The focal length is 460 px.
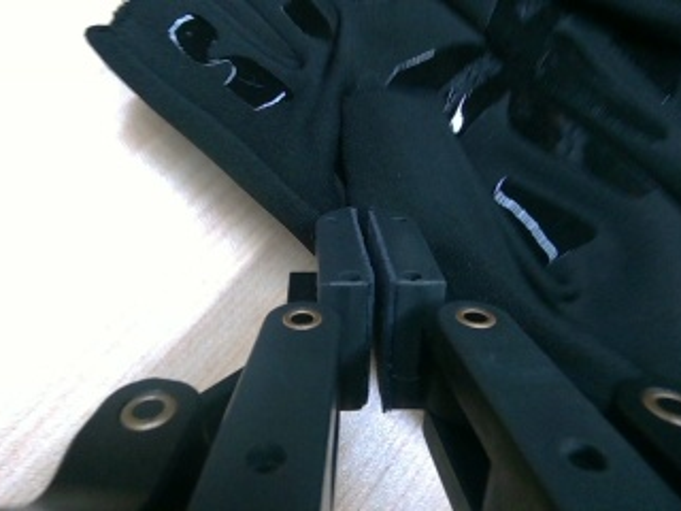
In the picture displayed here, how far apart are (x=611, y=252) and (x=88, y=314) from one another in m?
0.139

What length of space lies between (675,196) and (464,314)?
0.402ft

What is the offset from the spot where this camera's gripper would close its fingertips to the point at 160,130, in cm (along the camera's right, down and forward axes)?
(-5.5, -3.5, 0.9)

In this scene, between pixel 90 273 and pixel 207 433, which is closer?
pixel 207 433

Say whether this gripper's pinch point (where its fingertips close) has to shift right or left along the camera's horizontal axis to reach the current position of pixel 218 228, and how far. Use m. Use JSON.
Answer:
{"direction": "left", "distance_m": 0.038}

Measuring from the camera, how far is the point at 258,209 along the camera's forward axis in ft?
0.378

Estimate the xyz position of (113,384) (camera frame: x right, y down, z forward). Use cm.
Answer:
(-5.0, 2.9, 10.1)

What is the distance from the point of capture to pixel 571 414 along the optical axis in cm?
5.6

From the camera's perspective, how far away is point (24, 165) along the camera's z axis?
111 mm

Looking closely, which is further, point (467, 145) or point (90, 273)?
point (467, 145)

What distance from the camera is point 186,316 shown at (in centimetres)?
10.9

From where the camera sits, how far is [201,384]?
4.14 inches

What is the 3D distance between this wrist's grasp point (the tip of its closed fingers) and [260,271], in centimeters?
2.8

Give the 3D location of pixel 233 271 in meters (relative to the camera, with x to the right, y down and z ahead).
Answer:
(-0.027, 0.004, 0.115)

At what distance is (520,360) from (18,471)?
0.326ft

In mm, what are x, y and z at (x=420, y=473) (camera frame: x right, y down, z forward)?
(19, 52, 110)

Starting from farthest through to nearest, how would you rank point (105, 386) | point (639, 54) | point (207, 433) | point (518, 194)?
1. point (639, 54)
2. point (518, 194)
3. point (105, 386)
4. point (207, 433)

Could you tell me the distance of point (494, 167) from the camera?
5.42 inches

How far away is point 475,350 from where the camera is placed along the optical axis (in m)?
0.069

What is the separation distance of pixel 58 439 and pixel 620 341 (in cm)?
13.3

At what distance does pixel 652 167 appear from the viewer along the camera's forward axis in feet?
0.511

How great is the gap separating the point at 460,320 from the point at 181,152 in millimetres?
85

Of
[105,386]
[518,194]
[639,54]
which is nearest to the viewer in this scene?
[105,386]

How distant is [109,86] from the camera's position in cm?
12.2

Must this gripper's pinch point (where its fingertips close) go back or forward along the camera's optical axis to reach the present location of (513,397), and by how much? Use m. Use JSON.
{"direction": "back", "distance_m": 0.053}

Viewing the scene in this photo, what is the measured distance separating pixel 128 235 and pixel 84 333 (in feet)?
0.082

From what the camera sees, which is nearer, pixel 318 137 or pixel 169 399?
pixel 169 399
